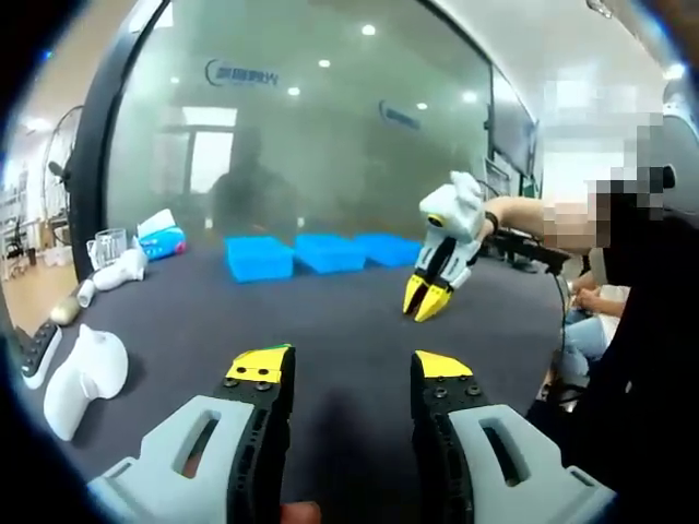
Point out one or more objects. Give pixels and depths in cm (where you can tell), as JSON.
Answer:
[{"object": "tissue pack", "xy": [163, 235], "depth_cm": 40.5}, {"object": "clear cup", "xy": [106, 246]}, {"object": "remote", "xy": [39, 352]}]

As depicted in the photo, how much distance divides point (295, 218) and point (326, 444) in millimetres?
661

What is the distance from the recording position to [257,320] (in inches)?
10.37

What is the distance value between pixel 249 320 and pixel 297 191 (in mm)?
513

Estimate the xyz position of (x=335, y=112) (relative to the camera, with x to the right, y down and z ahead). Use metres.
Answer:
(-0.071, -0.482, 0.676)

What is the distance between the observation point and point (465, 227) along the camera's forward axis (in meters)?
0.268

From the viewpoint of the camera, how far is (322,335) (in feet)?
0.828

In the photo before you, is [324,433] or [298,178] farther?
[298,178]

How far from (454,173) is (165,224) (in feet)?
2.013

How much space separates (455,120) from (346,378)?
4.292ft

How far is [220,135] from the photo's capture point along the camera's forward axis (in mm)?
503

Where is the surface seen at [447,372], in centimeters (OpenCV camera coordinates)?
(3.7, 4.9, 8.2)

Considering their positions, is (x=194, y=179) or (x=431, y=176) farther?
(x=431, y=176)

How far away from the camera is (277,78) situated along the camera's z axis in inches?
20.96

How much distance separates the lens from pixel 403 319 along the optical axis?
0.307 meters

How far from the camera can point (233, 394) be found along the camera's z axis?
0.206ft

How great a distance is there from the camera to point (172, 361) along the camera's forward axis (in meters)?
0.152

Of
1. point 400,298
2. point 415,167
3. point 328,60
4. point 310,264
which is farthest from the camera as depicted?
point 415,167
